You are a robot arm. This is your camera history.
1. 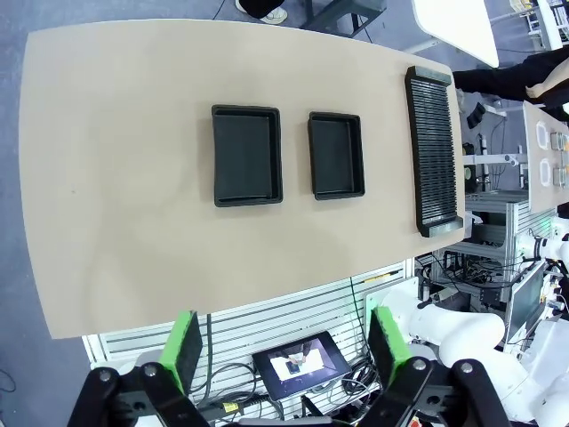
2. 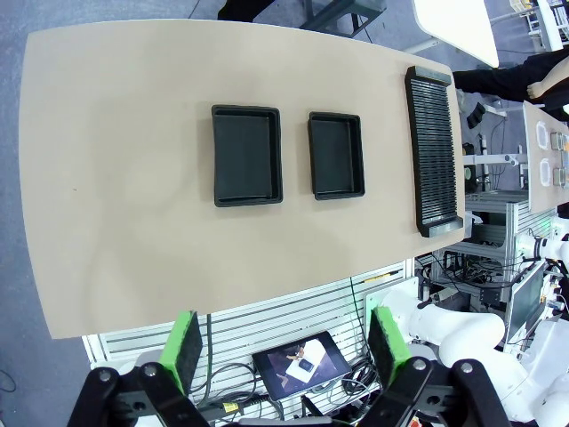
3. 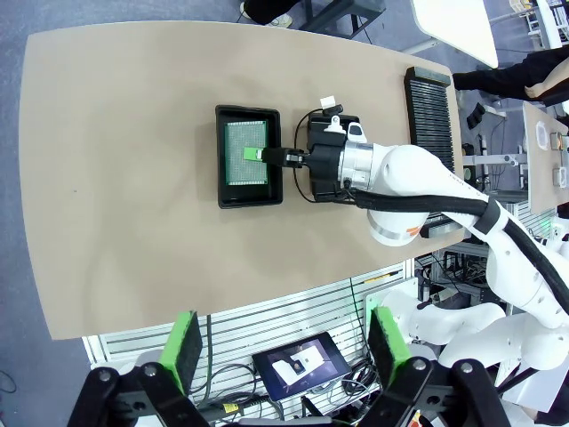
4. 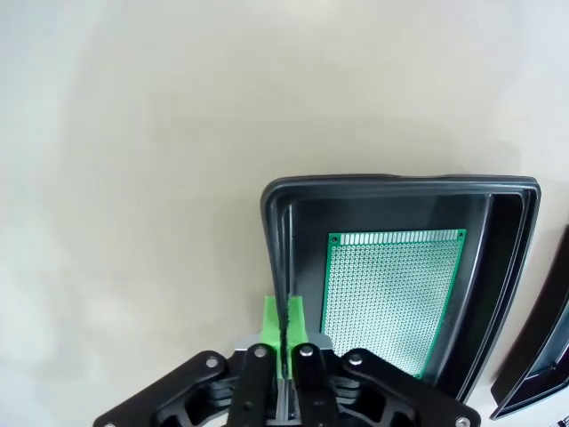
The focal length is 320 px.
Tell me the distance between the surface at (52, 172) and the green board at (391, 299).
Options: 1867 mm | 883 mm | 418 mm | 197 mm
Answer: 197 mm
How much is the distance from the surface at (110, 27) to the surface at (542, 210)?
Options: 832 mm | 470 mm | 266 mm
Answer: 266 mm
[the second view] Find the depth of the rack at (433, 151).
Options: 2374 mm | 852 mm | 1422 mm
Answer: 852 mm
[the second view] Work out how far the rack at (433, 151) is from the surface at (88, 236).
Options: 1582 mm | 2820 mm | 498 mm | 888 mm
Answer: 888 mm
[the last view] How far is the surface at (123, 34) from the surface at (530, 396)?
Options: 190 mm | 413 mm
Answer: 413 mm
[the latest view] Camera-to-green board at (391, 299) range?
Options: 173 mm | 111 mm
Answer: 173 mm
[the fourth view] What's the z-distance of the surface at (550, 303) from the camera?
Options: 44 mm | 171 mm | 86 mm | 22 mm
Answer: 171 mm
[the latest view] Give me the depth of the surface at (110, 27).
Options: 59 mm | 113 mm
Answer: 113 mm
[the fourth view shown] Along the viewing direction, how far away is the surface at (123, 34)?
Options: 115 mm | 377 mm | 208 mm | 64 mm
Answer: 115 mm
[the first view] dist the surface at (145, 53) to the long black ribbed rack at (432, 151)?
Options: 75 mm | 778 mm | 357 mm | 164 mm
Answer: 778 mm
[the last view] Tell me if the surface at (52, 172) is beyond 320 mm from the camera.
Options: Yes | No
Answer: No
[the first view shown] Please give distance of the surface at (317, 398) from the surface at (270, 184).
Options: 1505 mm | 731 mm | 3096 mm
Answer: 731 mm
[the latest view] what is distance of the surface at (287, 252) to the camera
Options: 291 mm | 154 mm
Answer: 154 mm
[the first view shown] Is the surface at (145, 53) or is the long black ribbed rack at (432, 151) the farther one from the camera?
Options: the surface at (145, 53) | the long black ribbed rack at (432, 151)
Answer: the long black ribbed rack at (432, 151)
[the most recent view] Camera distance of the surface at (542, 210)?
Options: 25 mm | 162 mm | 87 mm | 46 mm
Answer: 162 mm
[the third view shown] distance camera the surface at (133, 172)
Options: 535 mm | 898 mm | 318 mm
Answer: 535 mm
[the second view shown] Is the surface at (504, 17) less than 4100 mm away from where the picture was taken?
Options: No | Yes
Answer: Yes
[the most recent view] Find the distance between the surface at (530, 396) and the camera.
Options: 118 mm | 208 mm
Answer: 208 mm
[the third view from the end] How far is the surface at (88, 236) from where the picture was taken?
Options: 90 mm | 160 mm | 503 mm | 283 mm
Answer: 503 mm
